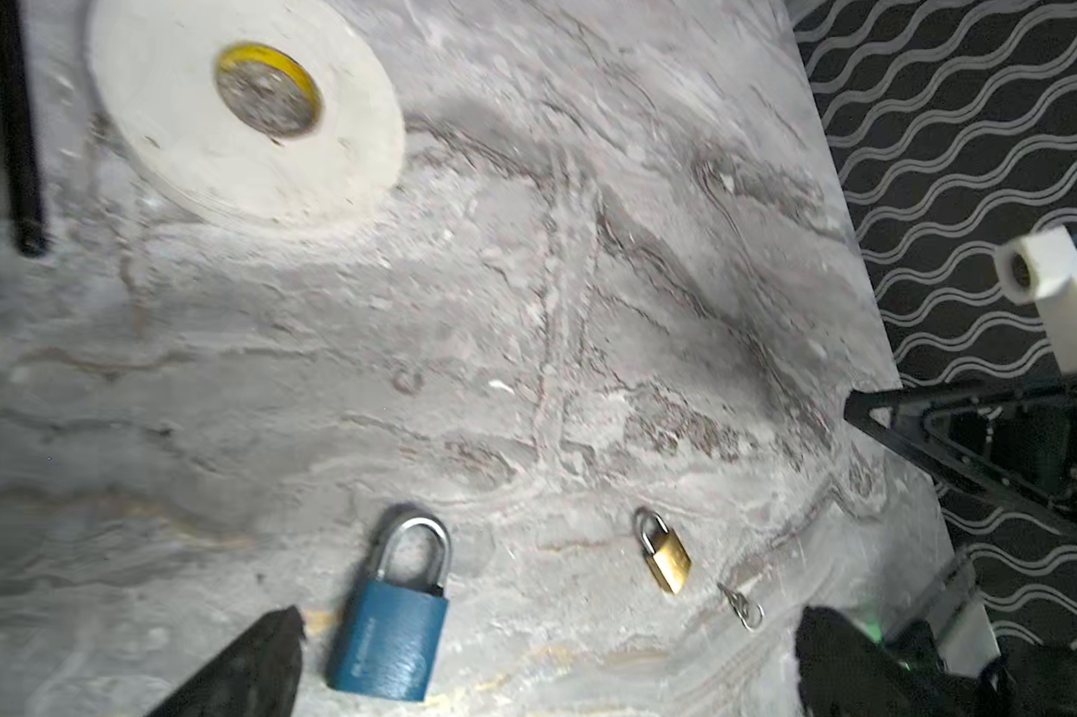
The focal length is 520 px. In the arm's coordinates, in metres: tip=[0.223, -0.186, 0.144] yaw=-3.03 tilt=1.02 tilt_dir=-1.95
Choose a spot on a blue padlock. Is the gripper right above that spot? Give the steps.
Blue padlock: at (393, 630)
Spot straight below the gripper: (326, 608)
Error right in the picture ≈ 0.021 m
Error up in the picture ≈ -0.007 m
Picture right, in the arm's axes = (cos(yaw), sin(yaw)) = (cos(-3.03), sin(-3.03)) = (-0.994, -0.111)
Picture up, in the arm's axes = (-sin(yaw), cos(yaw)) = (0.111, -0.994)
Move = error right · picture right + error up · picture up = 0.021 · (-0.994, -0.111) + (-0.007) · (0.111, -0.994) = (-0.022, 0.005) m
Target = tip + move = (0.223, -0.186) + (-0.022, 0.005) = (0.201, -0.181) m
Length of the move = √((-0.022)² + 0.005²) = 0.023 m
Lined up (within 0.02 m)? 0.023 ≥ 0.02, so no
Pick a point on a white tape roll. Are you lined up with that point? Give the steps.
White tape roll: at (183, 5)
Spot straight below the gripper: (326, 608)
Error right in the picture ≈ -0.091 m
Error up in the picture ≈ 0.207 m
Picture right, in the arm's axes = (cos(yaw), sin(yaw)) = (cos(-3.03), sin(-3.03)) = (-0.994, -0.111)
Picture up, in the arm's axes = (-sin(yaw), cos(yaw)) = (0.111, -0.994)
Move = error right · picture right + error up · picture up = -0.091 · (-0.994, -0.111) + 0.207 · (0.111, -0.994) = (0.113, -0.196) m
Target = tip + move = (0.223, -0.186) + (0.113, -0.196) = (0.336, -0.382) m
Length of the move = √(0.113² + (-0.196)²) = 0.226 m
Lined up (within 0.02 m)? 0.226 ≥ 0.02, so no
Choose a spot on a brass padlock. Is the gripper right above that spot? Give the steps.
Brass padlock: at (666, 556)
Spot straight below the gripper: (326, 608)
Error right in the picture ≈ 0.183 m
Error up in the picture ≈ 0.018 m
Picture right, in the arm's axes = (cos(yaw), sin(yaw)) = (cos(-3.03), sin(-3.03)) = (-0.994, -0.111)
Picture up, in the arm's axes = (-sin(yaw), cos(yaw)) = (0.111, -0.994)
Move = error right · picture right + error up · picture up = 0.183 · (-0.994, -0.111) + 0.018 · (0.111, -0.994) = (-0.180, -0.038) m
Target = tip + move = (0.223, -0.186) + (-0.180, -0.038) = (0.043, -0.224) m
Length of the move = √((-0.180)² + (-0.038)²) = 0.184 m
Lined up (within 0.02 m)? 0.184 ≥ 0.02, so no
